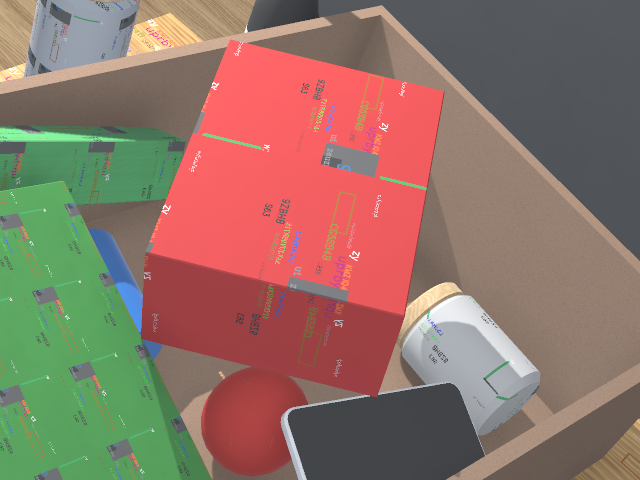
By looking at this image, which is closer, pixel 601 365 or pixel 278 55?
pixel 278 55

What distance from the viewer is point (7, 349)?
2.164 feet

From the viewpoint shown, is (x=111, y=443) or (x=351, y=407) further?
(x=351, y=407)

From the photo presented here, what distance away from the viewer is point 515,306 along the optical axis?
95.2 cm

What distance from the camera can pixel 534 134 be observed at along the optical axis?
1.246 meters

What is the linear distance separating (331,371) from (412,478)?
12.2 cm

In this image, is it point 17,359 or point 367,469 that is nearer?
point 17,359

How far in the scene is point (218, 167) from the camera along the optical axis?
71.6 cm

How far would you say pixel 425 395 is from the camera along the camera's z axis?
825 mm

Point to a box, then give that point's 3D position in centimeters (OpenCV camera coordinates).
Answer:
(294,219), at (-1.6, -1.3, 69.7)

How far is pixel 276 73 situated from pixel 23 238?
0.210 metres

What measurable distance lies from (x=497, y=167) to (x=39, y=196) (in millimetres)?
384

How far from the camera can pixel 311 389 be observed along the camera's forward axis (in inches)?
34.86

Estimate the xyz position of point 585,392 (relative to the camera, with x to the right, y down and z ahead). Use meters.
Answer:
(0.219, 0.126, 0.920)

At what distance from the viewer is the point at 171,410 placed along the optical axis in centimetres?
71.6

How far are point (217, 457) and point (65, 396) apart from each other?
0.485 feet

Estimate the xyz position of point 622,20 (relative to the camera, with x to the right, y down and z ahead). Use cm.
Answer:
(30.5, -22.1, 112.6)

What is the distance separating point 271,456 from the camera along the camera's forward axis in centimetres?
76.8
